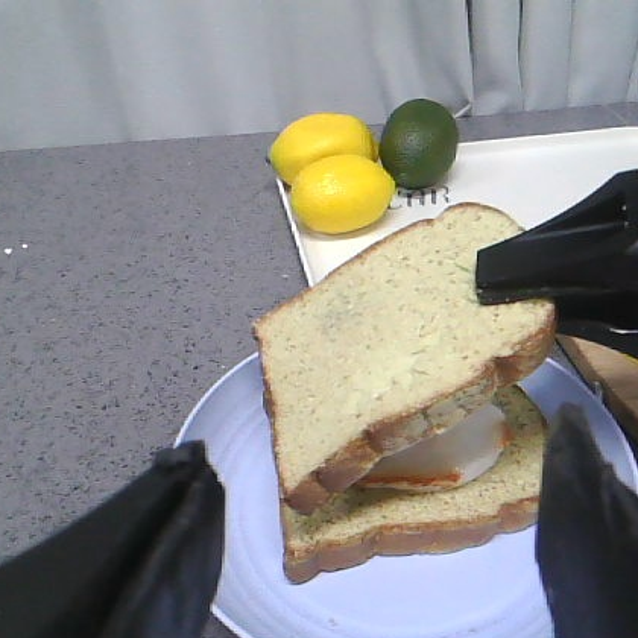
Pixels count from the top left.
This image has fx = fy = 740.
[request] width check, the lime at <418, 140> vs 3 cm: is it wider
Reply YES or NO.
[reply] YES
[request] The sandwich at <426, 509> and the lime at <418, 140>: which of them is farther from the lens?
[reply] the lime
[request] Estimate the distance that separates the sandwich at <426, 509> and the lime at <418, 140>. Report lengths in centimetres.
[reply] 34.9 cm
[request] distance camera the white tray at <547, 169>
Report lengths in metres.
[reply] 0.672 m
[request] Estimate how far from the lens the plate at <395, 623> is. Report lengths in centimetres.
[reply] 32.4 cm
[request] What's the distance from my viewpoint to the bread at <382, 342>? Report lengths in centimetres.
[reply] 31.6 cm
